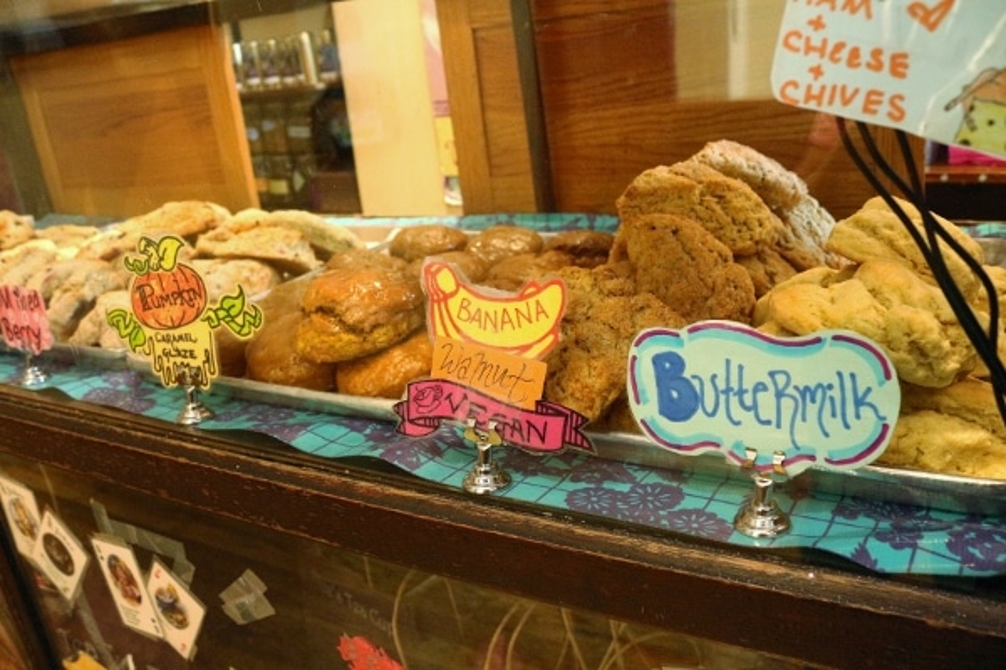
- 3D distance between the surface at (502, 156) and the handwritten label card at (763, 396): 50.7 centimetres
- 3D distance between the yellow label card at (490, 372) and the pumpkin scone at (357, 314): 14.1 centimetres
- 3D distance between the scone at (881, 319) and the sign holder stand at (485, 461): 24.0 centimetres
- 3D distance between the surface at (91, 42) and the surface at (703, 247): 61.3 centimetres
